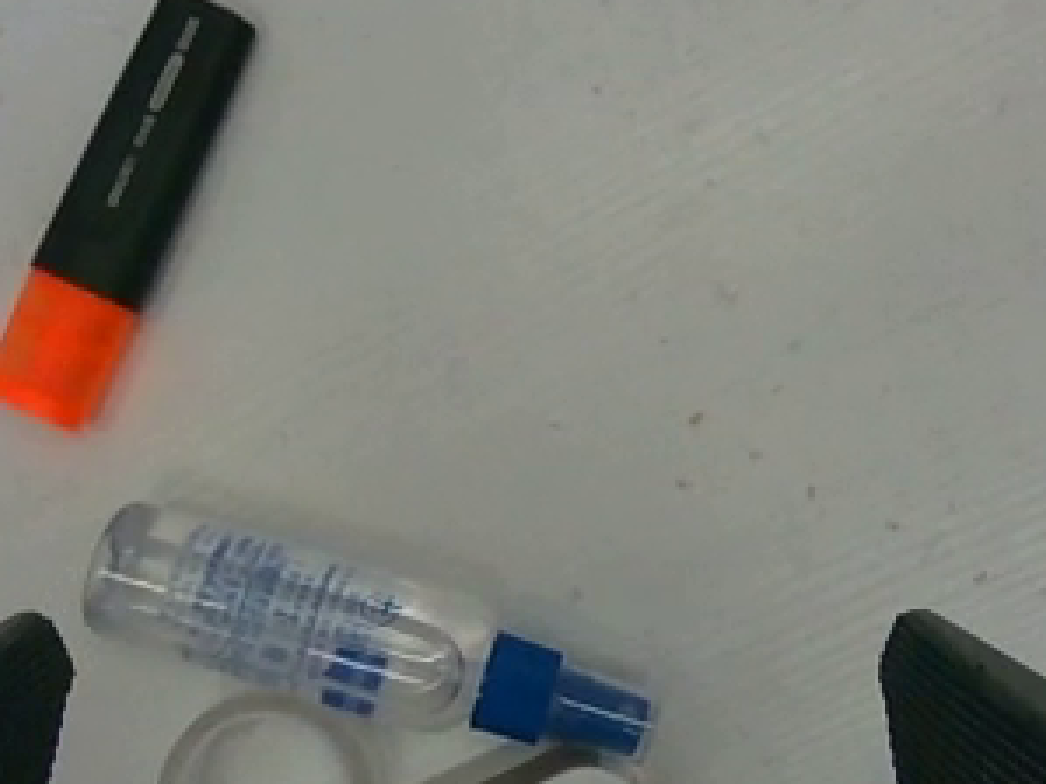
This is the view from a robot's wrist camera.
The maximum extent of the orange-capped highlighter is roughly 4.0 in.
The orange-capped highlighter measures 1.0 in across.
